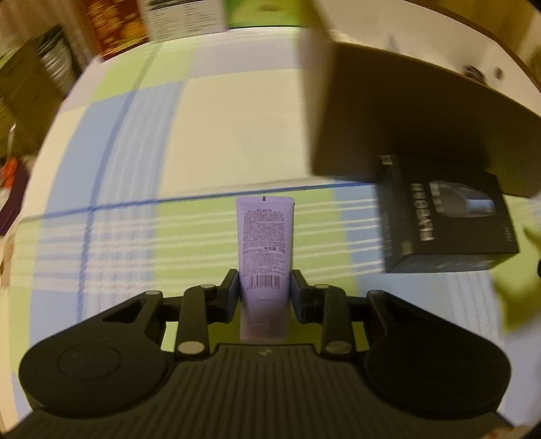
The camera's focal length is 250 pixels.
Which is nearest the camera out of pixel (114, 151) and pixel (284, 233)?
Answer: Pixel (284, 233).
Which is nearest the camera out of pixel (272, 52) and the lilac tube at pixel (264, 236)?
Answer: The lilac tube at pixel (264, 236).
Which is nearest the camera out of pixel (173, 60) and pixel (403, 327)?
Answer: Pixel (403, 327).
